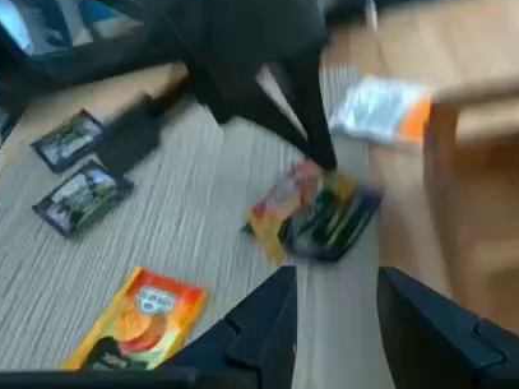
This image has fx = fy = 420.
gripper pushed 30 centimetres where it points... still short of the dark sachet near (338, 231)? Answer in JSON. -> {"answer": false}
